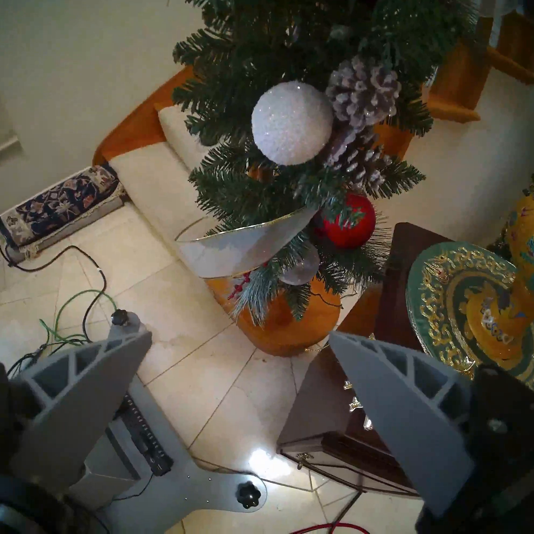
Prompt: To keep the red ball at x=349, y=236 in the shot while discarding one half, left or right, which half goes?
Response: left

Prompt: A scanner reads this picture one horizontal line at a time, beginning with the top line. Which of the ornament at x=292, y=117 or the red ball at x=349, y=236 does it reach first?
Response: the ornament

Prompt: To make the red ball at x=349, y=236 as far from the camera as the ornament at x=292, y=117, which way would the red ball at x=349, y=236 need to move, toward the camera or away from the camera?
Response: toward the camera

